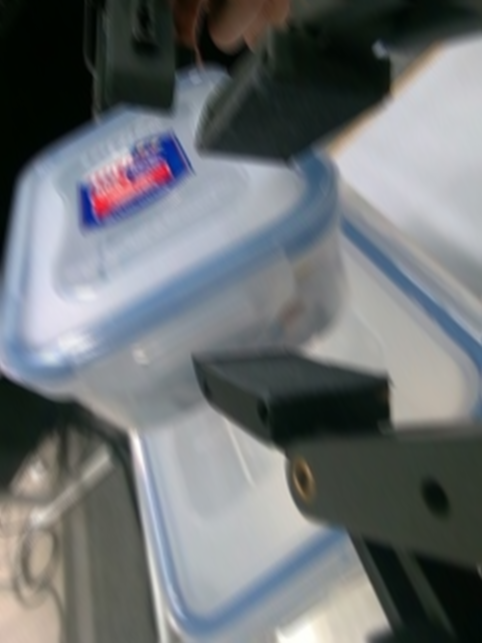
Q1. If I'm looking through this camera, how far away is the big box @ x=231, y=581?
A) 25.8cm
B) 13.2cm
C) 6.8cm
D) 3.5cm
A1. B

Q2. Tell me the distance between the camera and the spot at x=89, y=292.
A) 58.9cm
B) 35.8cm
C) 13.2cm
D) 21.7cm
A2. C

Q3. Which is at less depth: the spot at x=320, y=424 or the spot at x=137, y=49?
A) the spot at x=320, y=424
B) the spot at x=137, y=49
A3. A

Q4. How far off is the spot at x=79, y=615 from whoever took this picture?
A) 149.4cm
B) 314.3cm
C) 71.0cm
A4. A

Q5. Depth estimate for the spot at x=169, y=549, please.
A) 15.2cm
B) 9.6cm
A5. A

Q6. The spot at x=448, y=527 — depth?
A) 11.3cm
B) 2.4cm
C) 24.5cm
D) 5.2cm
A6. D

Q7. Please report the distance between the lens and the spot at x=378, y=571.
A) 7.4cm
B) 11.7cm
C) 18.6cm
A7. A

